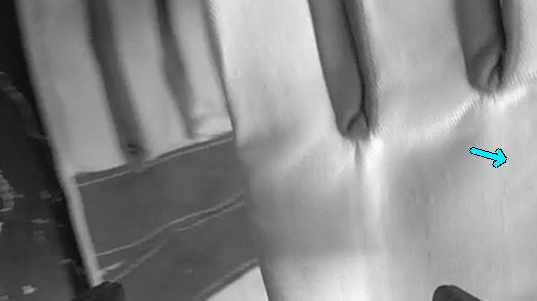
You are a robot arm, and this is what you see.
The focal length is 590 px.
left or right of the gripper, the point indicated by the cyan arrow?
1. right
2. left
1. right
